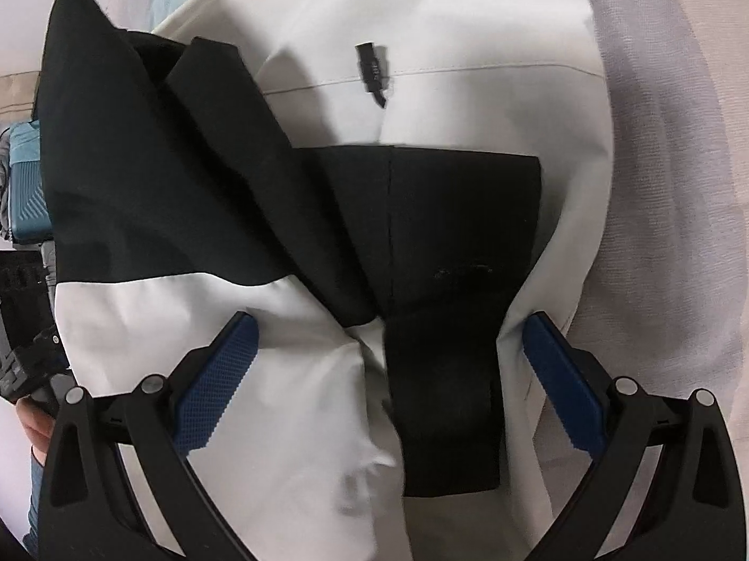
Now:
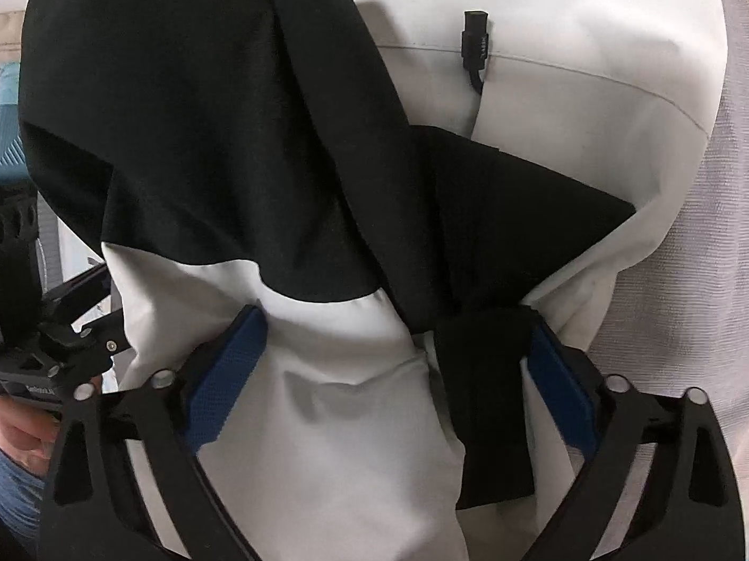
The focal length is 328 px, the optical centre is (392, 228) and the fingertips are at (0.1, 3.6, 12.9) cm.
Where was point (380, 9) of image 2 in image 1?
[291, 59]
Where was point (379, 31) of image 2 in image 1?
[292, 77]
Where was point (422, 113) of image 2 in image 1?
[336, 136]
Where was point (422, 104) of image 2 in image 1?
[337, 129]
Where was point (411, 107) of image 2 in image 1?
[327, 133]
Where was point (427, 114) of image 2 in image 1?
[341, 135]
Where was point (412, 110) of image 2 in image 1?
[327, 135]
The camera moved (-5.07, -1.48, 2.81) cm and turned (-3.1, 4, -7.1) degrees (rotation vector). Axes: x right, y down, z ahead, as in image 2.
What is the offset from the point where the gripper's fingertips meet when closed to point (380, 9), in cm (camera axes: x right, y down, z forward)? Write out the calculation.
In image 1: (291, 59)
Lens distortion: too large to triangulate
Depth by eye: about 11.3 cm
Right of the camera: about -0.5 cm
Down from the camera: about -9.0 cm
From the fingertips = (right, down, depth) - fingertips = (-0.5, -9.0, 11.3) - (0.1, 3.6, 12.9) = (-0.6, -12.6, -1.6) cm
Between the fingers? no
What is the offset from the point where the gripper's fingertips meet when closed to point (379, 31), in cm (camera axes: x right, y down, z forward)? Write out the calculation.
In image 1: (292, 77)
Lens distortion: too large to triangulate
Depth by eye: about 11.4 cm
Right of the camera: about -0.5 cm
Down from the camera: about -7.9 cm
From the fingertips = (right, down, depth) - fingertips = (-0.5, -7.9, 11.4) - (0.1, 3.6, 12.9) = (-0.6, -11.5, -1.5) cm
Between the fingers? no
